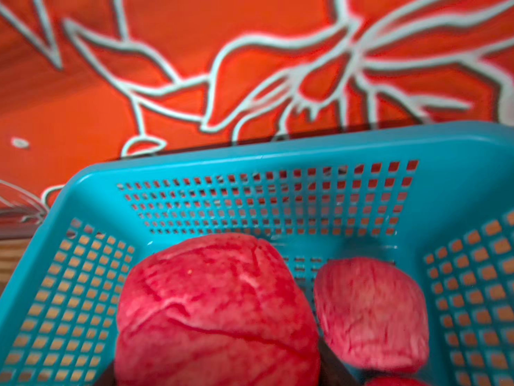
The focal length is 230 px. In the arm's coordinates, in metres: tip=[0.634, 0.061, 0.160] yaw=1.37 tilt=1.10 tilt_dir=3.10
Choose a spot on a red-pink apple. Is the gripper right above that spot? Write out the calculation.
Red-pink apple: at (217, 326)
Going straight down, the gripper lands at: (227, 337)
Error right in the picture ≈ 0.009 m, after correcting for the viewing angle (in raw pixels, the point is left of the landing spot)
Error up in the picture ≈ -0.002 m
Picture right, in the arm's axes = (cos(yaw), sin(yaw)) = (cos(1.37), sin(1.37)) = (0.199, 0.980)
Picture up, in the arm's axes = (-sin(yaw), cos(yaw)) = (-0.980, 0.199)
Move = error right · picture right + error up · picture up = 0.009 · (0.199, 0.980) + (-0.002) · (-0.980, 0.199) = (0.004, 0.008) m
Goal = tip + move = (0.634, 0.061) + (0.004, 0.008) = (0.638, 0.069) m
Distance to move = √(0.004² + 0.008²) = 0.009 m
Lined up (within 0.02 m)? 0.009 < 0.02, so yes
